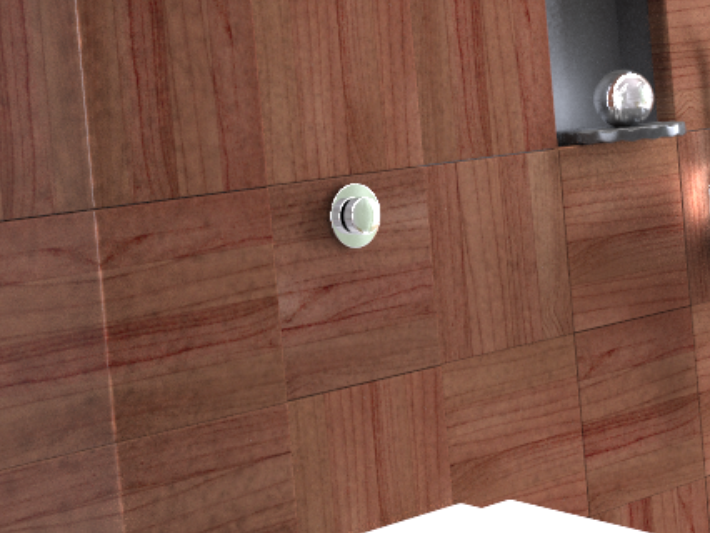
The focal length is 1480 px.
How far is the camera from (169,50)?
178 centimetres

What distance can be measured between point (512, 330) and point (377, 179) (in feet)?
0.73

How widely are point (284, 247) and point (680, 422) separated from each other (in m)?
0.53

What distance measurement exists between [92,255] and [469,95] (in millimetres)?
736

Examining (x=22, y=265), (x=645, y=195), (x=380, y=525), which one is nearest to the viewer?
(x=645, y=195)

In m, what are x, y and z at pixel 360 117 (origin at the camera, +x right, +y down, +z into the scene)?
(0.01, -0.15, 1.53)

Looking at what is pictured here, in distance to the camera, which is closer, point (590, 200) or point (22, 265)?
point (590, 200)

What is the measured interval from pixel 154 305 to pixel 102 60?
33cm

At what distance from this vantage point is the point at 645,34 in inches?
49.1

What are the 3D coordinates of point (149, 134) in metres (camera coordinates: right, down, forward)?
(-0.26, -0.17, 1.84)

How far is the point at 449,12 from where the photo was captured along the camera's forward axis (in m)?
1.41

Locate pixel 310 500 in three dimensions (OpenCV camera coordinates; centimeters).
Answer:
(-5, 26, 169)

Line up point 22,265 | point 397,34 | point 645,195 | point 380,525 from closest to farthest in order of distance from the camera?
1. point 645,195
2. point 397,34
3. point 380,525
4. point 22,265

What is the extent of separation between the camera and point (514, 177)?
1.38 meters

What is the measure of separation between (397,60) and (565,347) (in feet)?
1.08

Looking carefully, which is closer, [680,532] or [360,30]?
[680,532]

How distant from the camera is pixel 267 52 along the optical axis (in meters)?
1.63

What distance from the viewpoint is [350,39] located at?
1.53 m

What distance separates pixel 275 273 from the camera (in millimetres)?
1680

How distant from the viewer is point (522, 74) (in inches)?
53.4

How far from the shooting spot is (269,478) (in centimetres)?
174

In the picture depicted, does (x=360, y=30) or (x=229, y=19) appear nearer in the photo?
(x=360, y=30)

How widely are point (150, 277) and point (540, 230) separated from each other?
670mm
